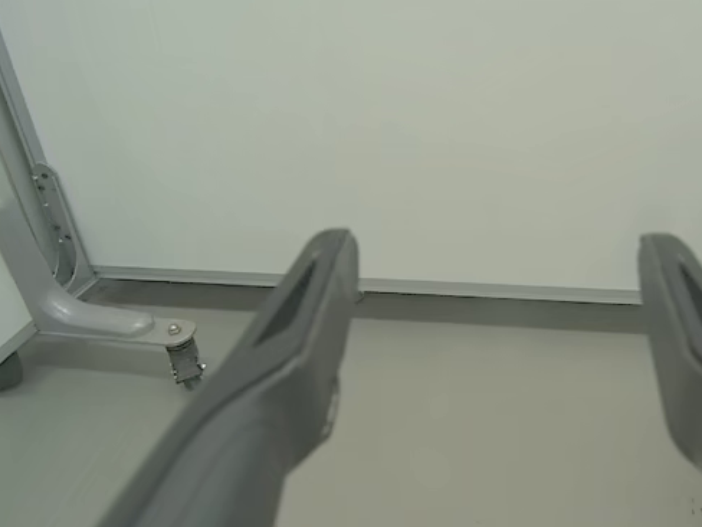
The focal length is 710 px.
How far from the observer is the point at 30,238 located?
0.92m

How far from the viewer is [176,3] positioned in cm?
82.2

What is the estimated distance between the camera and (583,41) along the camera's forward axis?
689 millimetres

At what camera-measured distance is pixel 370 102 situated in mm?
809

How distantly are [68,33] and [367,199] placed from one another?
41.2 cm

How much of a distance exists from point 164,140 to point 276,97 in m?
0.17

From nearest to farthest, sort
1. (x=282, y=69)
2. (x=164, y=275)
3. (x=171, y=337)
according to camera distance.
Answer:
1. (x=282, y=69)
2. (x=171, y=337)
3. (x=164, y=275)

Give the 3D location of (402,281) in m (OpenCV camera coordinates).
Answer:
(0.069, 0.024, 0.930)

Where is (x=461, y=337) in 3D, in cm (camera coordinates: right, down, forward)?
(14.7, 9.9, 93.4)

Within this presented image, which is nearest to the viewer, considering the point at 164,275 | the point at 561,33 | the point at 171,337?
the point at 561,33

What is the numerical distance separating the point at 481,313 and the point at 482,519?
0.33 metres

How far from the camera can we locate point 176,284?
108.9 cm

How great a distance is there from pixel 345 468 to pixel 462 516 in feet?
0.47

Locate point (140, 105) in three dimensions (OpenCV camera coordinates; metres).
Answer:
(-0.259, -0.197, 0.915)

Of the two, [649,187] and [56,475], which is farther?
[56,475]

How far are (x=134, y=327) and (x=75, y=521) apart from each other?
23.4cm

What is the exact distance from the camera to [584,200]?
783 millimetres

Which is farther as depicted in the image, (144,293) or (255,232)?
(144,293)

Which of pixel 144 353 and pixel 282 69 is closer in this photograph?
pixel 282 69

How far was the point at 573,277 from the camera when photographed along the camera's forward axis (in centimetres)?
84.1

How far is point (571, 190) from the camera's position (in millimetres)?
781

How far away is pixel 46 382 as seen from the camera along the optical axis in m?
1.01

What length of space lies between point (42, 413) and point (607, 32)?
0.81 m
